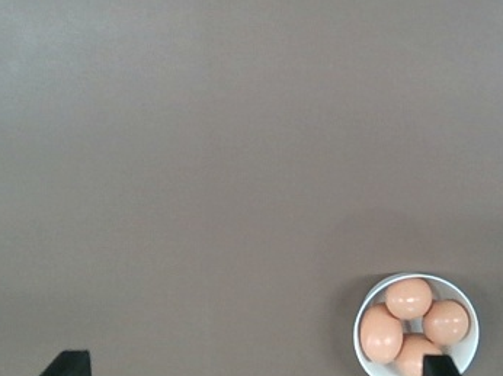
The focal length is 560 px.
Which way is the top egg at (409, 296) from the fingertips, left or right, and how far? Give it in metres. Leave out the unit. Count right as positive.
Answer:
0.117
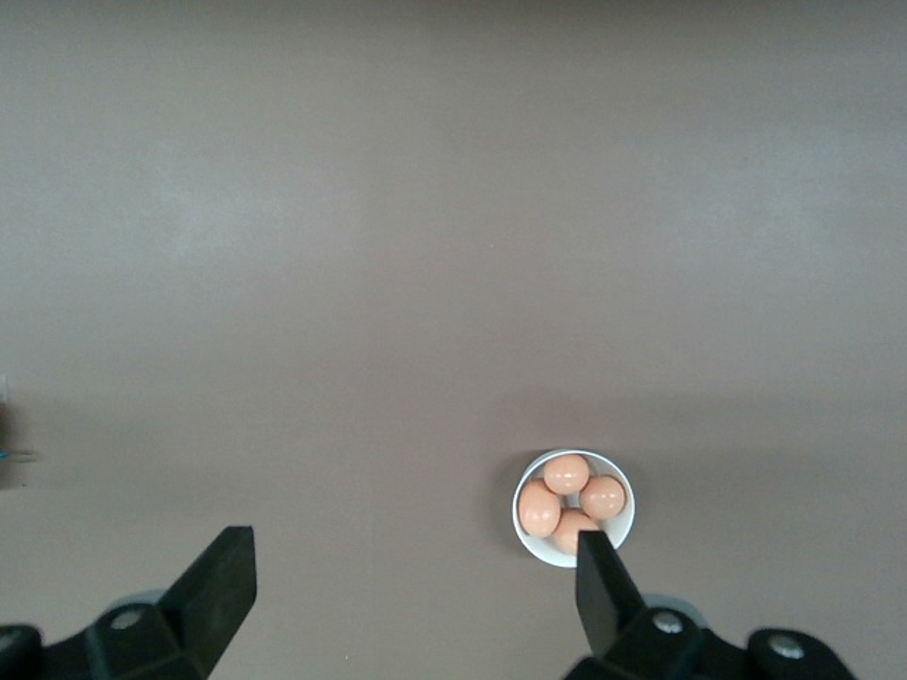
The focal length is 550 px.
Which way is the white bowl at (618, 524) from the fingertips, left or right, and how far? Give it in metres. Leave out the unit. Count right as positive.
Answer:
0.174
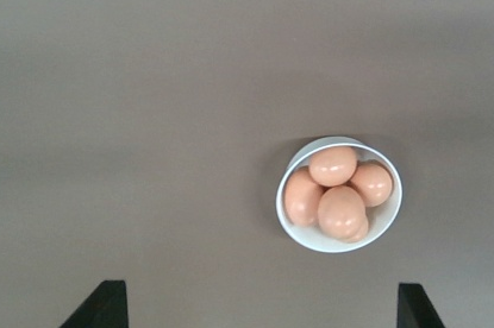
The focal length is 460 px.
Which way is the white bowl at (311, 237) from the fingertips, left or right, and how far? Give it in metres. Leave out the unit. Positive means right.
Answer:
0.027
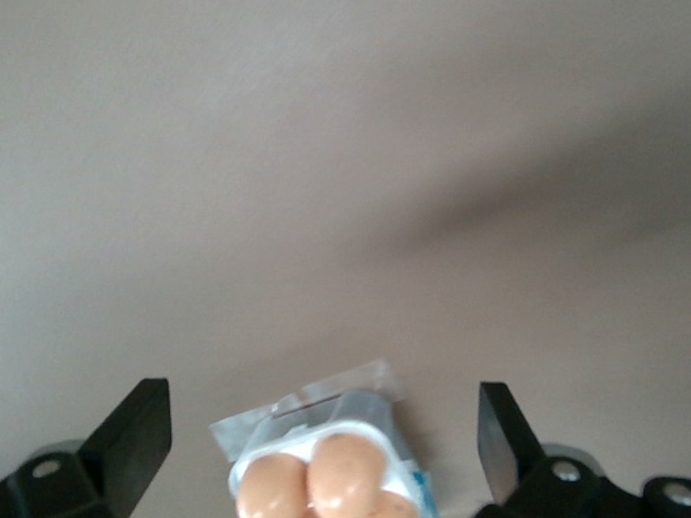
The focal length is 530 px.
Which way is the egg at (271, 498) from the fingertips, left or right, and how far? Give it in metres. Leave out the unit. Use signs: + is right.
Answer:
-0.039
